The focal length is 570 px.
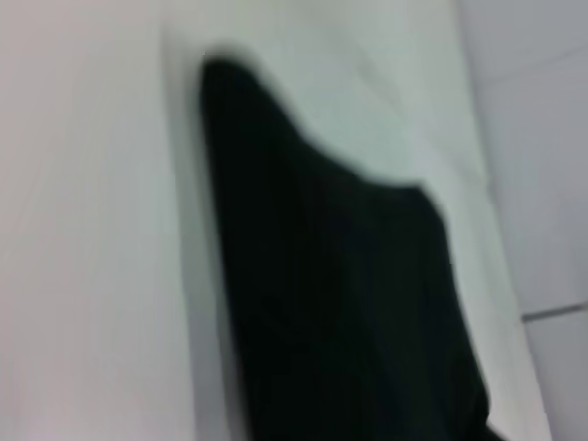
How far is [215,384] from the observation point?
0.25m

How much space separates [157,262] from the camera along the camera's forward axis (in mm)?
245

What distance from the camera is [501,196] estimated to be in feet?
2.80

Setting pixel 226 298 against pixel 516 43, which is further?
pixel 516 43

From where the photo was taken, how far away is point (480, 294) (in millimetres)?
676

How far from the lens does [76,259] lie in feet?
0.69

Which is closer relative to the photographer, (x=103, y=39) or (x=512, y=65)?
(x=103, y=39)

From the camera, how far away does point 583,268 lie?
2.551ft

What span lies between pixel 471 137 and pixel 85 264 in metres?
0.74

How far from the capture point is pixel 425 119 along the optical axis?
2.228 ft

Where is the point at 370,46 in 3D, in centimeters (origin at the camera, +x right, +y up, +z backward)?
(7.5, 17.1, -56.0)

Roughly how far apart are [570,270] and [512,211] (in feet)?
0.38

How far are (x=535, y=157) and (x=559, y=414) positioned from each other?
1.169 ft

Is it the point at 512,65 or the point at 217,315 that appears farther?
the point at 512,65

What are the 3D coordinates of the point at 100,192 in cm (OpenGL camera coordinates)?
(-7.7, 1.1, -22.7)

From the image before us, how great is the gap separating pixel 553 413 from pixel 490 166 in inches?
14.11

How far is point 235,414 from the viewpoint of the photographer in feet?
0.85
